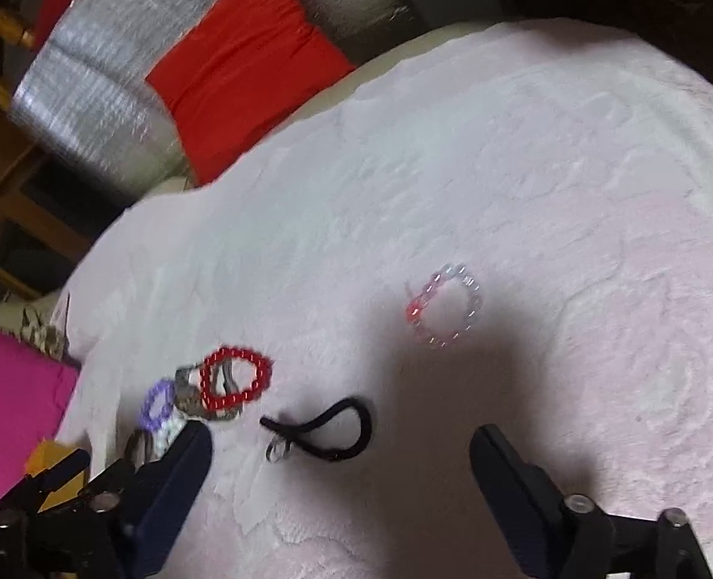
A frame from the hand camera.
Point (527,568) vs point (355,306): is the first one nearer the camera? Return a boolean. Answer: true
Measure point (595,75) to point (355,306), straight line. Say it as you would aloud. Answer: ten inches
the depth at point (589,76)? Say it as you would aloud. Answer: nine inches
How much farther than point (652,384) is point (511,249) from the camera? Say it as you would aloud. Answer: three inches
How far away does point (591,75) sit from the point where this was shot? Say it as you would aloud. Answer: nine inches
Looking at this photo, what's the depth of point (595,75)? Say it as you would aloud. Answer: nine inches
